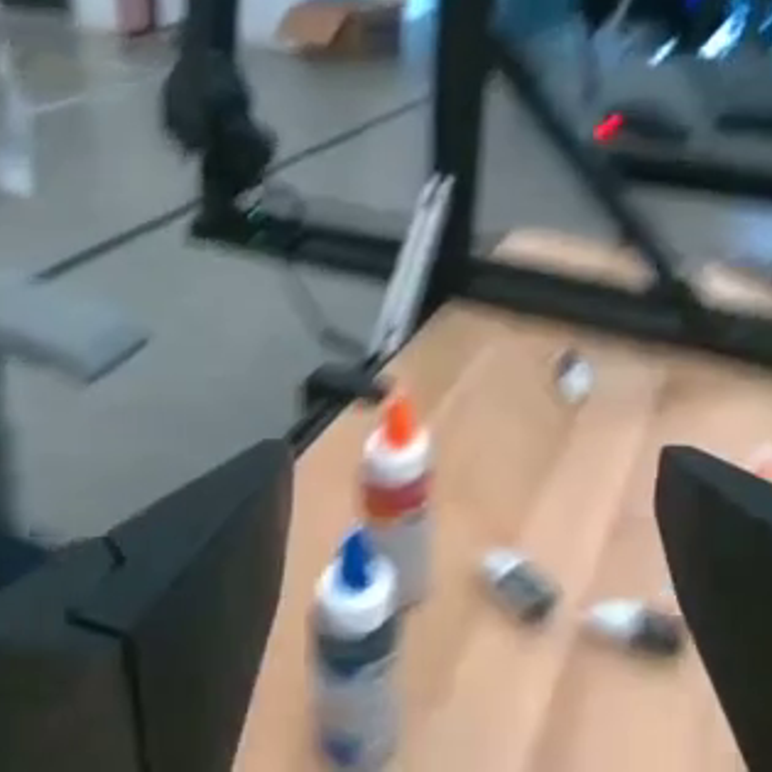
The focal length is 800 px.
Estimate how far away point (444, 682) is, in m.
0.370
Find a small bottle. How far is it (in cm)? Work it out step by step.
Pixel: (354, 616)
Edge pixels: (314, 650), (395, 650)
Span in the image = 395 − 314 = 81 px
True span ≈ 3.1 cm
Depth = focal length × true span / span in the image = 800 × 3.1 / 81 = 30.6 cm
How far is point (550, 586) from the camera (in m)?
0.401
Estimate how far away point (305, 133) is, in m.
3.714
